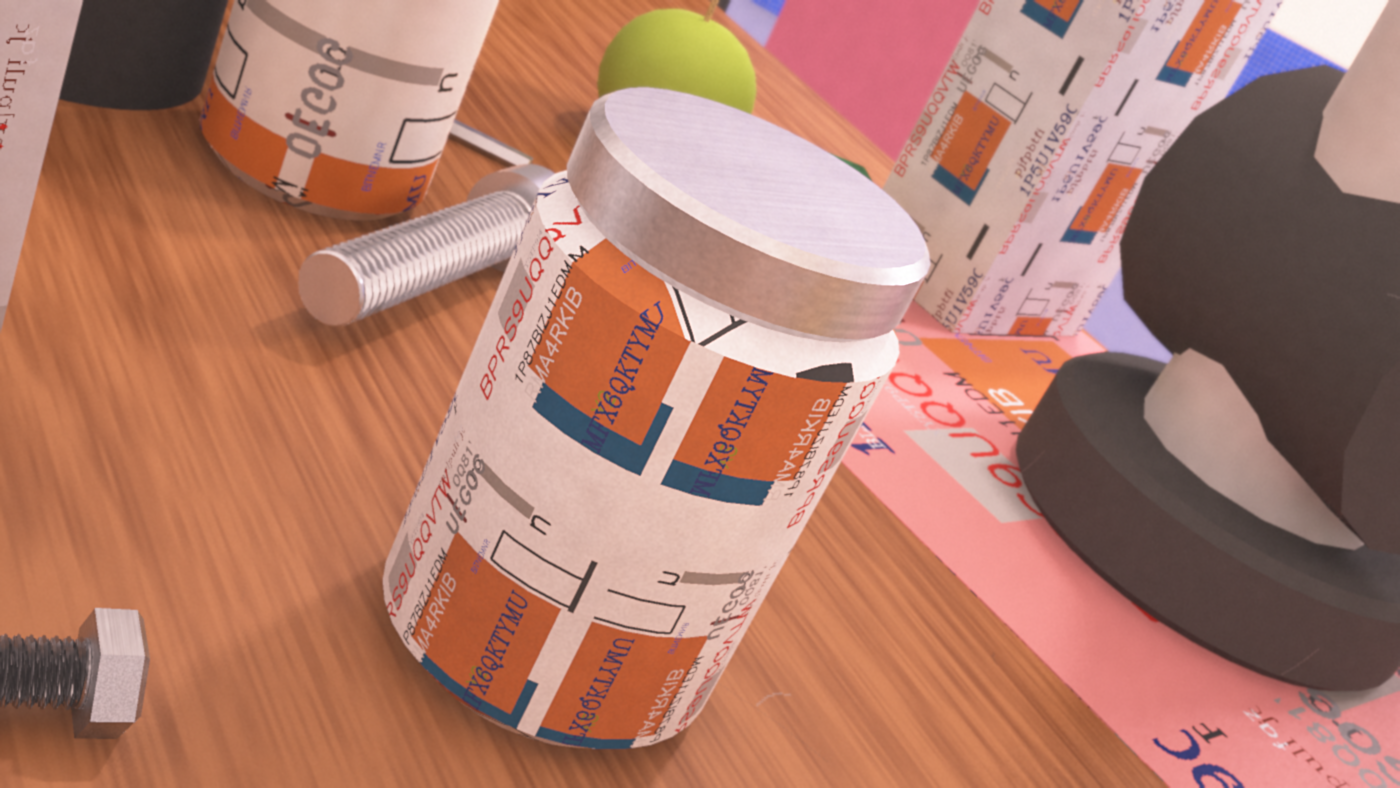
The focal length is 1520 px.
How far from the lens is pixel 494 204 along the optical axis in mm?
437

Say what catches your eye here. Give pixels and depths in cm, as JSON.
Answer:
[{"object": "bolt", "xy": [421, 250], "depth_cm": 39.8}]

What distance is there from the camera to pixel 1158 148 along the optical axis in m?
0.59

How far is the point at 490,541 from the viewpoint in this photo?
274mm

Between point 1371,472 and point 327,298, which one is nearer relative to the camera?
point 327,298

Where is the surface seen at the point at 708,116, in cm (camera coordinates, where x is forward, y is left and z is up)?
(28.5, -0.2, 5.2)

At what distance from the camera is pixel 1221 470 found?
45.5 cm

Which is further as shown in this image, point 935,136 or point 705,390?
point 935,136

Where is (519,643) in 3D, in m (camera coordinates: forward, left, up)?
(0.277, 0.033, -0.045)

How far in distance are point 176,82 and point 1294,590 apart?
35.9cm

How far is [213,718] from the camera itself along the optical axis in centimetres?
26.4

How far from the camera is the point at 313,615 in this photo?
0.975 feet

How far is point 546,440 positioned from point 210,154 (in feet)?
0.76

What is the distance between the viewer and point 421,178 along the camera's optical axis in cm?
45.4

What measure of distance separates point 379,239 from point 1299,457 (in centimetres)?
26.2

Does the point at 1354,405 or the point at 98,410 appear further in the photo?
the point at 1354,405

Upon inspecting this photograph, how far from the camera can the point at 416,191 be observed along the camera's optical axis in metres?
0.46

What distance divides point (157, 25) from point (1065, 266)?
346 millimetres
